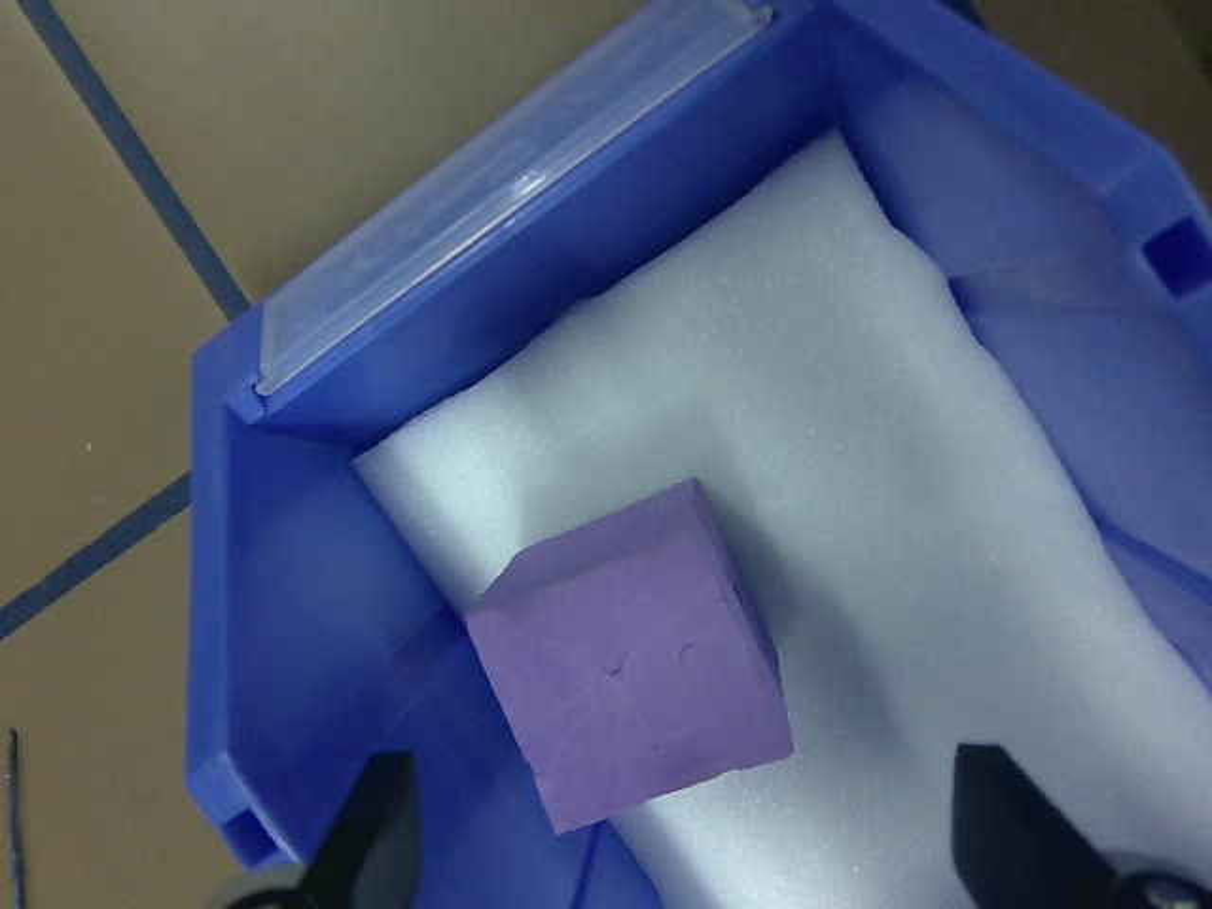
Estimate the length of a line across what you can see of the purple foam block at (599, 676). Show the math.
True size ≈ 6.3 cm
Endpoints: (505, 716), (753, 612)
Size in pixels = √((753 − 505)² + (716 − 612)²) = 269 px
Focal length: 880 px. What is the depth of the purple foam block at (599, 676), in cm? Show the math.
Distance from the camera = focal length × true size ÷ size in pixels = 880 × 6.3 ÷ 269 = 20.6 cm
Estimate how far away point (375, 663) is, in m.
0.226
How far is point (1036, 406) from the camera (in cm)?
23.1
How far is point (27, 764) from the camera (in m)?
0.341
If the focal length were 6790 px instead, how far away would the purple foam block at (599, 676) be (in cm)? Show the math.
Distance from the camera = focal length × true size ÷ size in pixels = 6790 × 6.3 ÷ 269 = 159.0 cm
